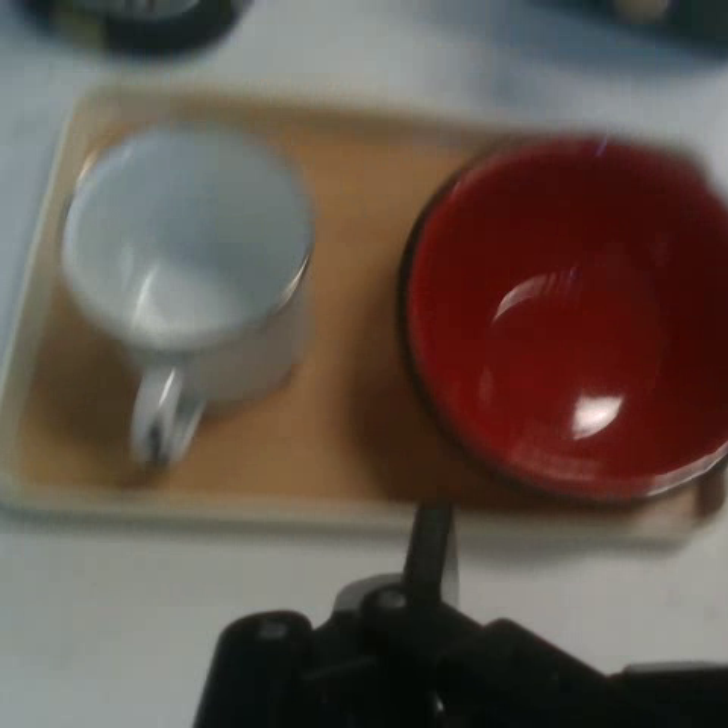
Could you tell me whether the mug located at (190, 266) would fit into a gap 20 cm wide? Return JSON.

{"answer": true}

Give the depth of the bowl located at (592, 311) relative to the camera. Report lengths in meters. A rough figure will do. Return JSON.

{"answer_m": 0.41}

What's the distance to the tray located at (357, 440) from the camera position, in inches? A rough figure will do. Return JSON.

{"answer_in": 15}

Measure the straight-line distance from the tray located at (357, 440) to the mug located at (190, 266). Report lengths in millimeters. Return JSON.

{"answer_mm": 97}

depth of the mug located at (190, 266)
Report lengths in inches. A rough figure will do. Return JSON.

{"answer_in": 14}

